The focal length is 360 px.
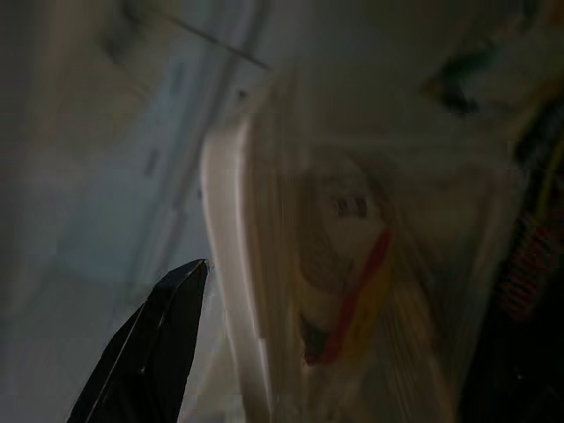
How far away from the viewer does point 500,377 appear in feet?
0.25

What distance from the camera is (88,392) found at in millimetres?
57

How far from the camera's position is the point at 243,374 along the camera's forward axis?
7.9cm

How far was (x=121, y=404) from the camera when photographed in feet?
0.19

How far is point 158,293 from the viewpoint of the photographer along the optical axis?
0.250ft

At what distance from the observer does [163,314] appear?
7.1 centimetres

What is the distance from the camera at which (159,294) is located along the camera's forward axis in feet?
0.25
